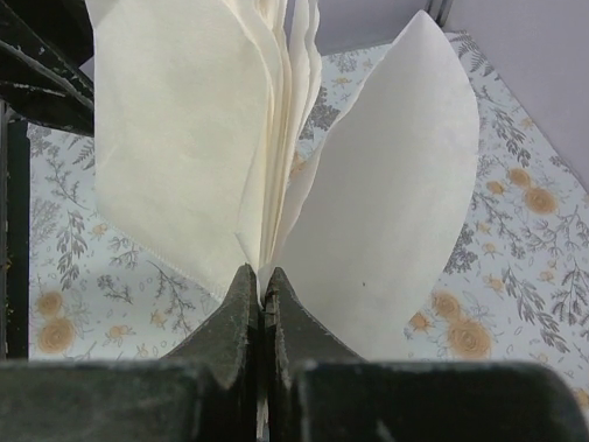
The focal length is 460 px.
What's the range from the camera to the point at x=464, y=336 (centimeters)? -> Looks like 50 centimeters.
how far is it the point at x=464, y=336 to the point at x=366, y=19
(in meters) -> The distance is about 0.55 meters.
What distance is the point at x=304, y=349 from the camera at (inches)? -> 3 inches from the camera.
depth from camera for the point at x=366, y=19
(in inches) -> 31 inches, roughly.
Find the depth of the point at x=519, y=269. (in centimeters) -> It's roughly 55 centimeters from the lens.
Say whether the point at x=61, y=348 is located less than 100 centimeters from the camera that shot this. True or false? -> True
